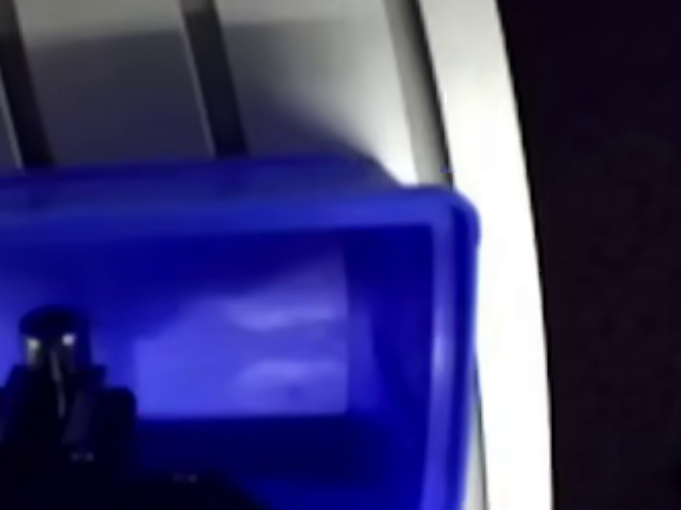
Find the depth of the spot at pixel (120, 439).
139 mm
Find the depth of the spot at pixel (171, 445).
213 mm
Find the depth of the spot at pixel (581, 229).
1142 mm
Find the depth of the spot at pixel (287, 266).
204 mm
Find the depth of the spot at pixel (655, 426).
1244 mm
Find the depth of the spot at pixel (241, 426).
214 mm
